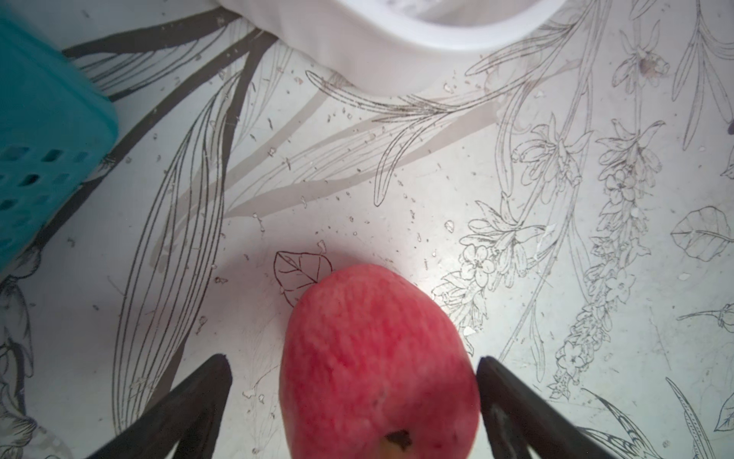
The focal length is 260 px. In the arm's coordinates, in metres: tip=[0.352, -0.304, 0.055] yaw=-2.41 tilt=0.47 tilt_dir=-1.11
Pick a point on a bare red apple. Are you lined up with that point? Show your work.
Bare red apple: pixel (377, 357)
Going straight down, the gripper lands at: (355, 370)
Offset right in the image ≈ 0.004 m
Offset up in the image ≈ 0.015 m
Image right, in the arm's axes = (cos(yaw), sin(yaw)) = (cos(-2.41), sin(-2.41)) = (-0.744, -0.668)
Image up, in the arm's axes = (-sin(yaw), cos(yaw)) = (0.668, -0.744)
Move = offset right * image right + offset up * image up = 0.004 * (-0.744, -0.668) + 0.015 * (0.668, -0.744) = (0.007, -0.014) m
Goal = tip + move = (0.352, -0.304) + (0.007, -0.014) = (0.359, -0.318) m
Length of the move = sqrt(0.007^2 + (-0.014)^2) = 0.016 m
Lined up (within 0.02 m)? 0.016 < 0.02, so yes
